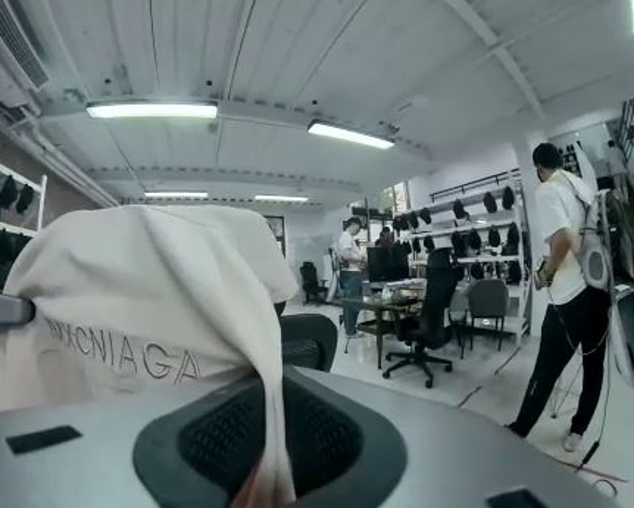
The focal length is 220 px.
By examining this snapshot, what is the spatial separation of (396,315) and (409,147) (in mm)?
2812

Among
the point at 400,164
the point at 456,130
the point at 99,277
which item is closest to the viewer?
the point at 99,277

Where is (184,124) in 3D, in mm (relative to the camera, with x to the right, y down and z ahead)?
(-1607, -1654, 2245)

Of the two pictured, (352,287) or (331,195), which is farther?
(331,195)

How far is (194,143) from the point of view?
8.887 ft

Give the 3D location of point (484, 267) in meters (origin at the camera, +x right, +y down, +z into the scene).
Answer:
(2.229, 0.167, 2.662)

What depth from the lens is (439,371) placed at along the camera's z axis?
190.2 cm

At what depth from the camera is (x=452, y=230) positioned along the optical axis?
3.12m

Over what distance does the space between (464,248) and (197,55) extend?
154.12 inches

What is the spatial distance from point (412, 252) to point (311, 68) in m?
2.99

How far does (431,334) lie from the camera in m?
1.74

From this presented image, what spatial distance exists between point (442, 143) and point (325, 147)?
195.1cm

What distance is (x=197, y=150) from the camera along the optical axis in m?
2.92

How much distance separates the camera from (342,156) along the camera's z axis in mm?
3732

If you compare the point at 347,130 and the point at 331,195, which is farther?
the point at 331,195

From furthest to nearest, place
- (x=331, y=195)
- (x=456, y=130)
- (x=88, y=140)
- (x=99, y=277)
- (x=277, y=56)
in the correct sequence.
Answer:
1. (x=331, y=195)
2. (x=456, y=130)
3. (x=88, y=140)
4. (x=277, y=56)
5. (x=99, y=277)

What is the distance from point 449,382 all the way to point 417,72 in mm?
2924

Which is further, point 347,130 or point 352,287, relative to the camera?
point 352,287

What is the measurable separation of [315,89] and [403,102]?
108.9cm

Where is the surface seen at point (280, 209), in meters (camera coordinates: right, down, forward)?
(-0.896, -1.100, 5.380)

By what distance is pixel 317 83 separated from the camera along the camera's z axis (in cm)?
197.1

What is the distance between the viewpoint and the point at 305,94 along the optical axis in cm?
213.0

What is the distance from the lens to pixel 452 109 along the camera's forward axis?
2419 millimetres
